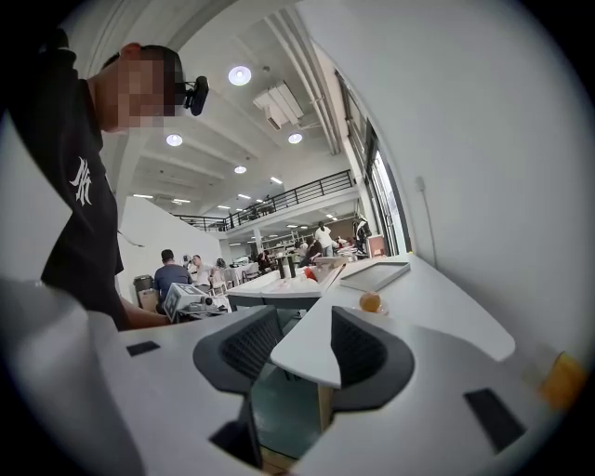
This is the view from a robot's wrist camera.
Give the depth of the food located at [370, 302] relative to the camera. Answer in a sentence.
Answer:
That's 0.41 m.
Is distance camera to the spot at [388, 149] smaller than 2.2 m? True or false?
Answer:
True
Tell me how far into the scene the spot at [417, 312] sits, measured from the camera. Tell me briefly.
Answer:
0.32 m from the camera.
